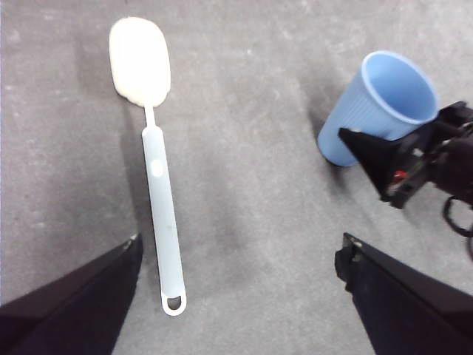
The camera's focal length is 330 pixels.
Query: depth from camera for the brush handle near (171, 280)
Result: 27.5 cm
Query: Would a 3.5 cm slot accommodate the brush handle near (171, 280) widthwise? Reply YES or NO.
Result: YES
